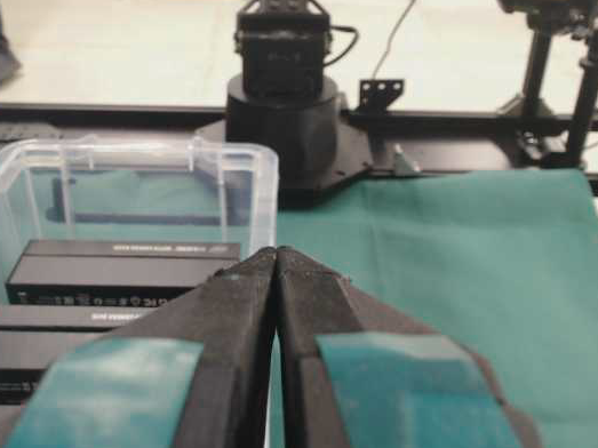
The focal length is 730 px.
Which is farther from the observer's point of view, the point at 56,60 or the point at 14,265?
the point at 56,60

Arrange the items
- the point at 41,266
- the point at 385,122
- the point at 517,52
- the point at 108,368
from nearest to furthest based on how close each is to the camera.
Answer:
1. the point at 108,368
2. the point at 41,266
3. the point at 385,122
4. the point at 517,52

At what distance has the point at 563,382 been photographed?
97 millimetres

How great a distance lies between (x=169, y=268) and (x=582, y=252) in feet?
1.382

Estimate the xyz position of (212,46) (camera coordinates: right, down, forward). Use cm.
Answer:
(-37.1, -76.0, 311.1)

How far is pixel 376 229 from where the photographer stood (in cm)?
70.9

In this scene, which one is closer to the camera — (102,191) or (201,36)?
(102,191)

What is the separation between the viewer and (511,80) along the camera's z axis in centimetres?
286.1

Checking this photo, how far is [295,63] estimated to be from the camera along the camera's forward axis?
72.4 cm

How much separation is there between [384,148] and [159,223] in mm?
381

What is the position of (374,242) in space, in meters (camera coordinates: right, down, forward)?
(0.071, 0.018, 0.691)

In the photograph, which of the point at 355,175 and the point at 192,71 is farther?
the point at 192,71

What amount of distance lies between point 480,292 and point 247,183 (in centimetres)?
38.0

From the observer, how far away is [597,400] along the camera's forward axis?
0.299 feet

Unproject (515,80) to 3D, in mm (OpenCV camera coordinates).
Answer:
(834, -555, 2863)

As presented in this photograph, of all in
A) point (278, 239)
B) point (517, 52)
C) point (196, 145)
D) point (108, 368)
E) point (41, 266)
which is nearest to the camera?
point (108, 368)

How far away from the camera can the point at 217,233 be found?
1.736 feet

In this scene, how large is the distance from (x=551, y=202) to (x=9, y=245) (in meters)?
0.524

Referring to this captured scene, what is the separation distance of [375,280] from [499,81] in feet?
7.826

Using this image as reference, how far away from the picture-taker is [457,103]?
264.3 cm

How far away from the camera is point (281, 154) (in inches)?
29.28

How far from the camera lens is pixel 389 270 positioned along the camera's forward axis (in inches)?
25.89

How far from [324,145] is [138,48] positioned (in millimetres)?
2474
